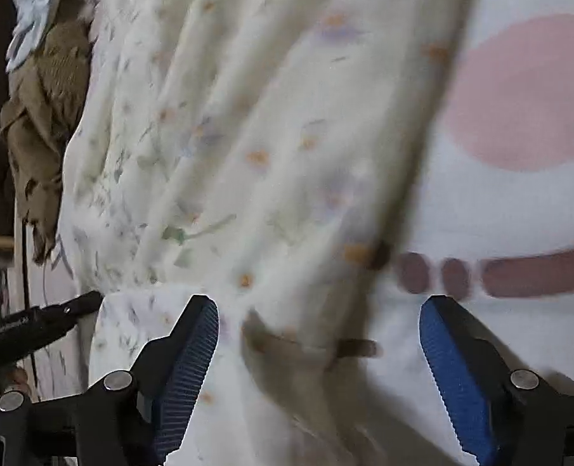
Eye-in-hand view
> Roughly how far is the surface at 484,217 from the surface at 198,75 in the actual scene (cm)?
~16cm
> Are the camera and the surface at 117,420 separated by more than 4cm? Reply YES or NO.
YES
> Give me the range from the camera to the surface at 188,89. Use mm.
~191mm
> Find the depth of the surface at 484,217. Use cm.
~10cm
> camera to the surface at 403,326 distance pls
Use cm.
~11cm
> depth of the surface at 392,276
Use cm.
~12cm
